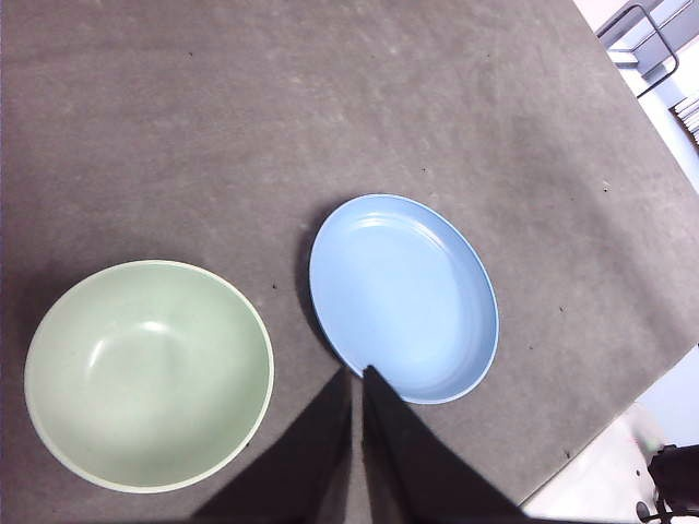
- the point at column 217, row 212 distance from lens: 41.7 cm.
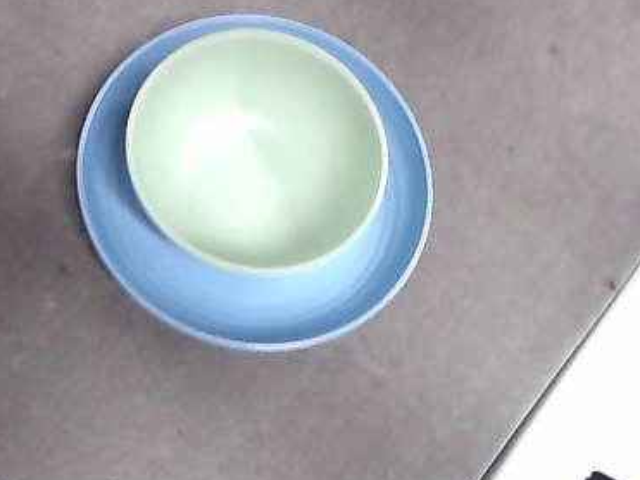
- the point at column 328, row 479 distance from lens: 42.3 cm.
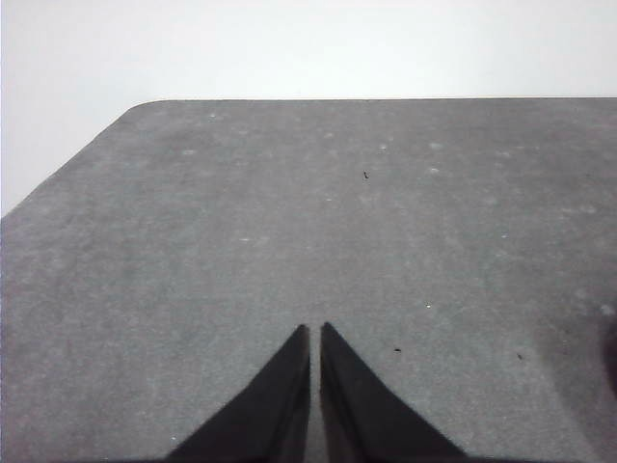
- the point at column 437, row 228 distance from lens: 38.9 cm.
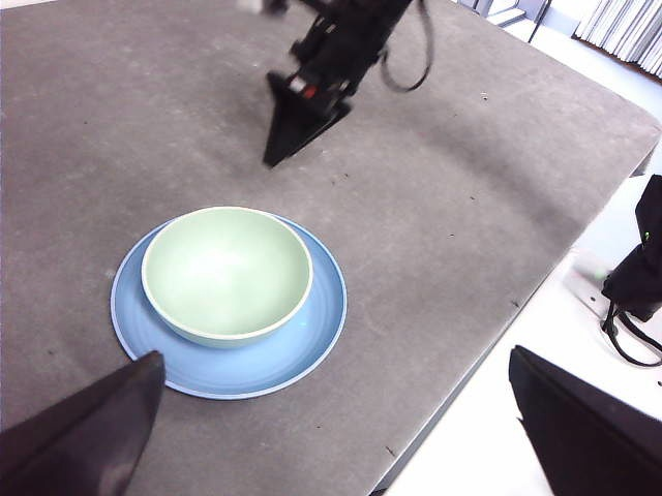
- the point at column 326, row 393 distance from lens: 39.9 cm.
